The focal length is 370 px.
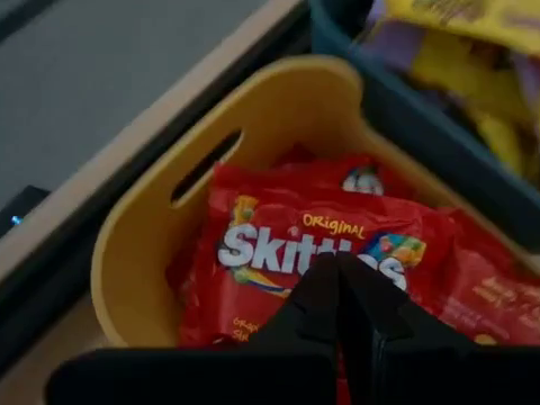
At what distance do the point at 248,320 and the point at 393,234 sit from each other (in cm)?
5.3

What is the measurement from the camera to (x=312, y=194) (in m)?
0.12

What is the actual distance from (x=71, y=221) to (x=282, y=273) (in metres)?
0.08

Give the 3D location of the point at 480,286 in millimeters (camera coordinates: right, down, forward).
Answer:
(65, 26, 107)

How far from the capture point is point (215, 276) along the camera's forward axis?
121 mm

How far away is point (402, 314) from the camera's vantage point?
0.07 metres

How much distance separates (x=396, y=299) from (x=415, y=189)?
0.07 meters

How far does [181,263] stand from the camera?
140mm

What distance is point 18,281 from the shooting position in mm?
129

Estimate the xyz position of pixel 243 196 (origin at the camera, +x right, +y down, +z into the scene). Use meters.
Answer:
(-0.009, -0.002, 0.125)

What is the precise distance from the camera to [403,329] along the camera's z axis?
0.06m

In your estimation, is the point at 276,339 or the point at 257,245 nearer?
the point at 276,339

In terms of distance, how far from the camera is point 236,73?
6.12 inches

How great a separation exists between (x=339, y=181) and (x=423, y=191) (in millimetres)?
31

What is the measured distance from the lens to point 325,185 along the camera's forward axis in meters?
0.13

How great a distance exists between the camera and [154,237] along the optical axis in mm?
126

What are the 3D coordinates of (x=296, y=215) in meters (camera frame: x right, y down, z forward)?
(0.009, 0.004, 0.120)

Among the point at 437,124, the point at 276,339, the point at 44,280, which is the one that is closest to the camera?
the point at 276,339

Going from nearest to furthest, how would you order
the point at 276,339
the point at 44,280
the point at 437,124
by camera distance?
the point at 276,339, the point at 437,124, the point at 44,280

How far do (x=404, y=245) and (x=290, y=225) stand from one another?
37mm

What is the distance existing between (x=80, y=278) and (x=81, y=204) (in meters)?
0.03

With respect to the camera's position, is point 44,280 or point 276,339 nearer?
point 276,339
